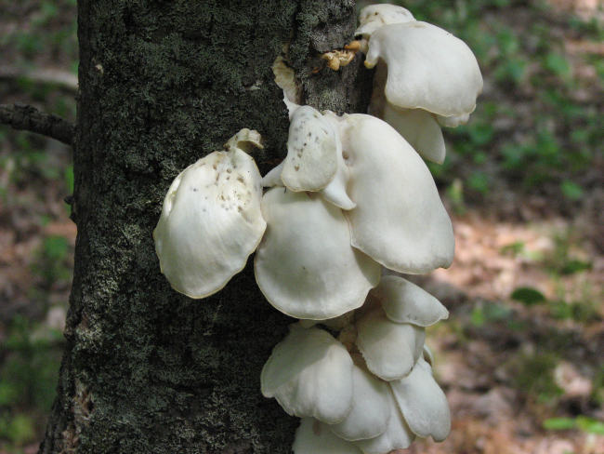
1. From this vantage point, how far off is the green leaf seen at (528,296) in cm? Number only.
106.8
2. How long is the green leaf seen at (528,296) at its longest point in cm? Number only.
4.1
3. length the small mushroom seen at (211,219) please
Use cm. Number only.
10.4
